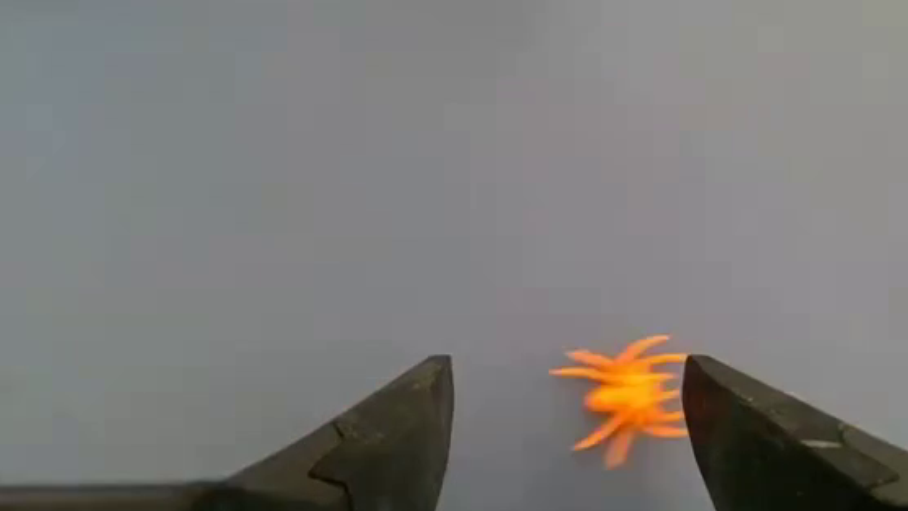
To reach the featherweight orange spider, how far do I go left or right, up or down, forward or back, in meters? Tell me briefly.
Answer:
Move the gripper 0.016m right, 0.014m down and 0.018m forward.
